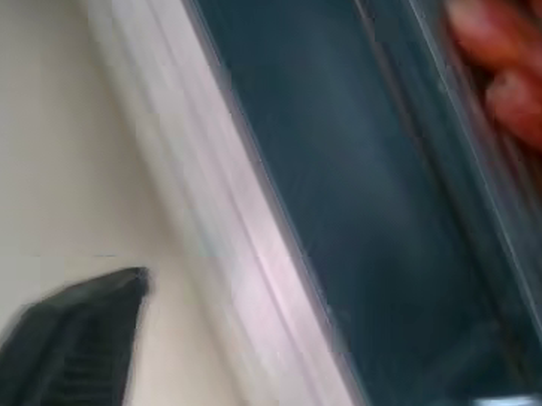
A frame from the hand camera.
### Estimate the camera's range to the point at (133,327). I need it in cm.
around 9.2 centimeters

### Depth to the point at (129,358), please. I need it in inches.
around 3.6 inches

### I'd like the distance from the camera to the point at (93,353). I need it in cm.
around 7.7 centimeters

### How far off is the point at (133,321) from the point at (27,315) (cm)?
around 2.0 centimeters

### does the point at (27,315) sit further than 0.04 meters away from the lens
yes

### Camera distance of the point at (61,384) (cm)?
around 7.0 centimeters

